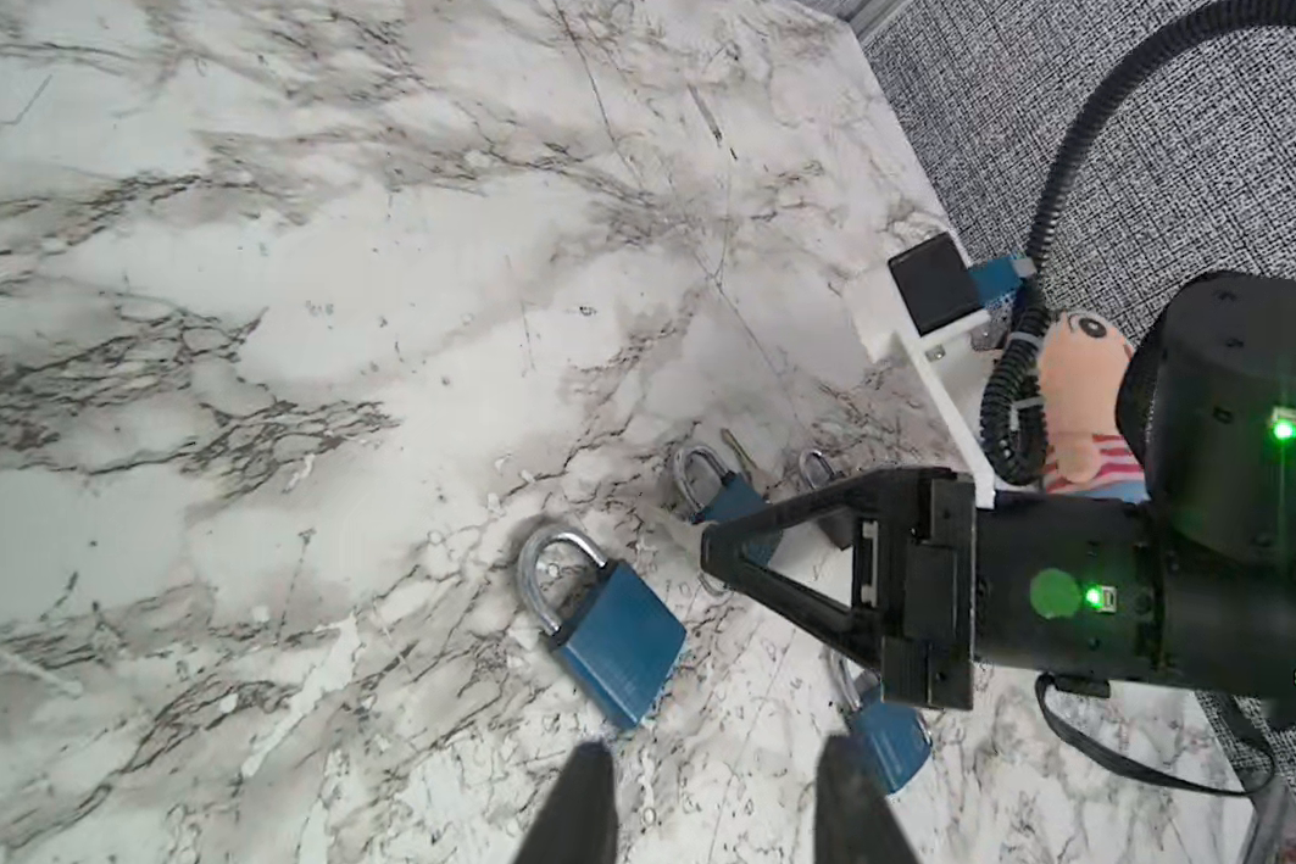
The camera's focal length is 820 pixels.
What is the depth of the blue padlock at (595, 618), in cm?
30.5
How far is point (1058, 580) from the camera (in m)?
0.264
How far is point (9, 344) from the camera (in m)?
0.233
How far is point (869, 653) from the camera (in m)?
0.281
